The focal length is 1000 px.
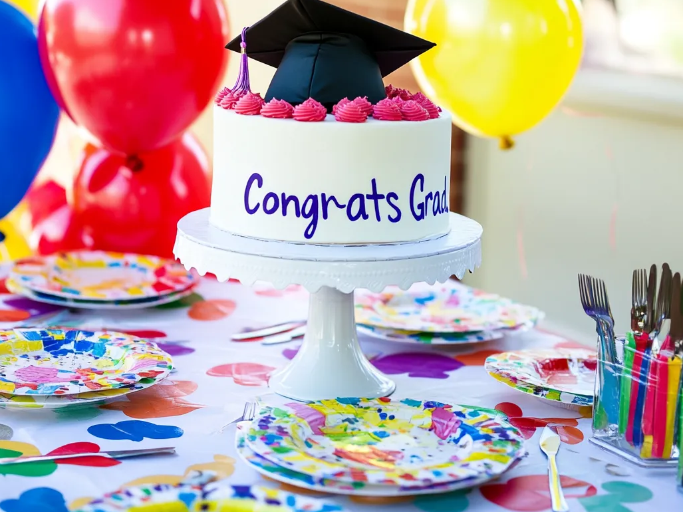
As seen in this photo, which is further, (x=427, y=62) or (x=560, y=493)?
(x=427, y=62)

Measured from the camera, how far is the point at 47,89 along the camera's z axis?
6.15ft

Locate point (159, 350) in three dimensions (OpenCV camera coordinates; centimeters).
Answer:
(-25, 13, 136)

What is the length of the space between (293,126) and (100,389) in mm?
387

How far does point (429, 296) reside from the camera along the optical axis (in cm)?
172

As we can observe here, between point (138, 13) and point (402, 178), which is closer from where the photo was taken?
point (402, 178)

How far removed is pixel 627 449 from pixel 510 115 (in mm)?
888

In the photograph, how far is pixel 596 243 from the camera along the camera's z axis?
123 inches

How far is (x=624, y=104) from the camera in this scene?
2.98m

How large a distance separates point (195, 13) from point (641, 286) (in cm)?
100

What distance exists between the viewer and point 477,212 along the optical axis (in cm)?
361

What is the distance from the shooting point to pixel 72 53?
5.65ft

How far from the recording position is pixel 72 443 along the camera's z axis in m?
1.09

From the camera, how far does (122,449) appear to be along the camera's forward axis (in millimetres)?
1066

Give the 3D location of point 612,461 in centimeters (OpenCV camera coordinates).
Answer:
(29, 22, 106)

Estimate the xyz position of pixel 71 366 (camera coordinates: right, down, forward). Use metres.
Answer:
(-0.35, 0.15, 1.32)

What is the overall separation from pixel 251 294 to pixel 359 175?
0.65 meters

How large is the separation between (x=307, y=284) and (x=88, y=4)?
32.3 inches

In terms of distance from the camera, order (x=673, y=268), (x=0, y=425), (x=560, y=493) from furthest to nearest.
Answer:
(x=673, y=268) > (x=0, y=425) > (x=560, y=493)

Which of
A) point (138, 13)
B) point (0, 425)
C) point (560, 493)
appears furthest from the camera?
point (138, 13)

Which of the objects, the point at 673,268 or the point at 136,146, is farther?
the point at 673,268

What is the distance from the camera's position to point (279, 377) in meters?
1.31

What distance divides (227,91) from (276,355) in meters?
0.39
